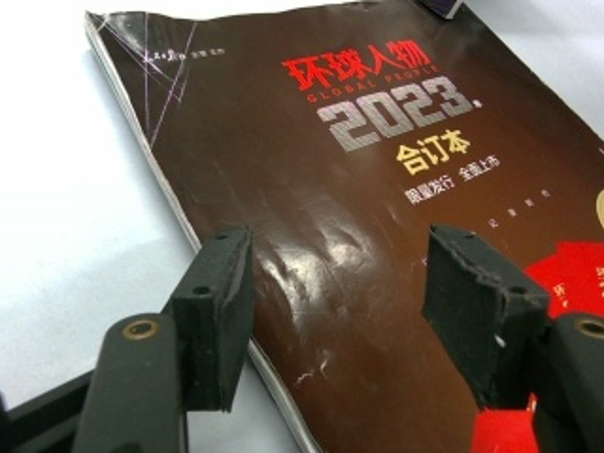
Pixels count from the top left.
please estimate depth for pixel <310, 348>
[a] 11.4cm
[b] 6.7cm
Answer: [a]
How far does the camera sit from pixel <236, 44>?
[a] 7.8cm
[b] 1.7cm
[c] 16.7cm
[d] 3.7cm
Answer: [c]
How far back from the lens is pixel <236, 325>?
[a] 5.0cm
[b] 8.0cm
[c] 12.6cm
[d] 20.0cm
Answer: [b]
